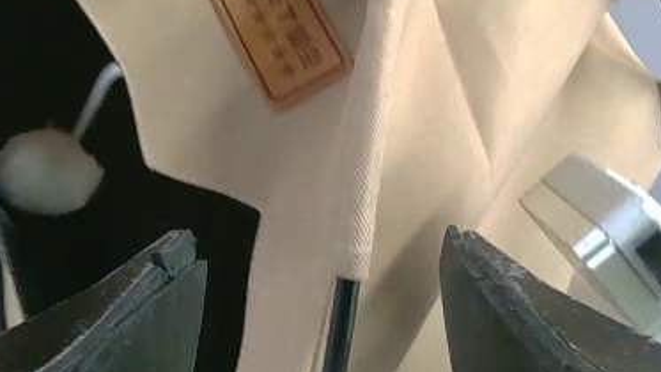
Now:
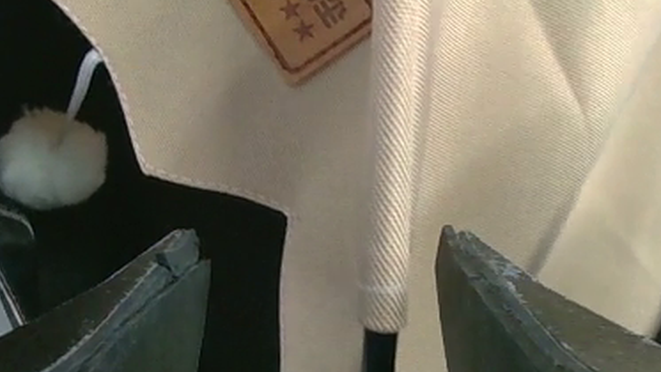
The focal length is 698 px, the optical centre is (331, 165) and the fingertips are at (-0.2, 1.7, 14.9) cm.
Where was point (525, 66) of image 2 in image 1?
[449, 118]
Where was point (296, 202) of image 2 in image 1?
[269, 202]
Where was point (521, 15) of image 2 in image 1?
[449, 79]
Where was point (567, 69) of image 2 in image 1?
[480, 125]
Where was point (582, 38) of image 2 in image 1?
[491, 103]
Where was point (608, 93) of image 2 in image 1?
[508, 147]
